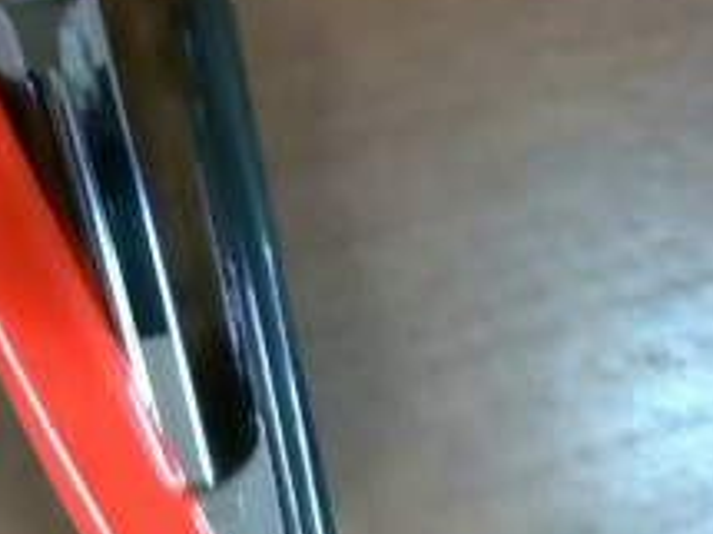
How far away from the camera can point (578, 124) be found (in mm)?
160

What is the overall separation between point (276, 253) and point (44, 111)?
35 millimetres

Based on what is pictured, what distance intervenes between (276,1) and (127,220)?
0.118ft

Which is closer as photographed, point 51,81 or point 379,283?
point 51,81

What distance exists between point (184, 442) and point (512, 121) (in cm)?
6.5

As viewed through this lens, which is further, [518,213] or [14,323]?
[518,213]

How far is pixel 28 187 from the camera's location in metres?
0.120

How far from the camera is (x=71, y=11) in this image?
0.397ft

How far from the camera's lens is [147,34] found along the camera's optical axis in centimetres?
13.9

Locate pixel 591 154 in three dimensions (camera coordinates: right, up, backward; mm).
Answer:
(34, 16, -162)

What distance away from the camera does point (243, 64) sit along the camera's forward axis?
14.3 cm

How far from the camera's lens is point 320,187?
0.497 feet

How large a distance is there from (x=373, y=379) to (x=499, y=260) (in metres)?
0.026

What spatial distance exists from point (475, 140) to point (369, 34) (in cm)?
2.2

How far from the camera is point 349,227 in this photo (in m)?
0.155

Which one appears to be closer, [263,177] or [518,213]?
[263,177]

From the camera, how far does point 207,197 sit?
14.1 cm

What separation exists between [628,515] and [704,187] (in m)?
0.059

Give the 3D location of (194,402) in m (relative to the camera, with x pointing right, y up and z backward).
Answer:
(-0.021, -0.018, -0.137)

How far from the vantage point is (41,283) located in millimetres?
124

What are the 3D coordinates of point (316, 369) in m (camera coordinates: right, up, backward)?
(-0.006, -0.016, -0.160)
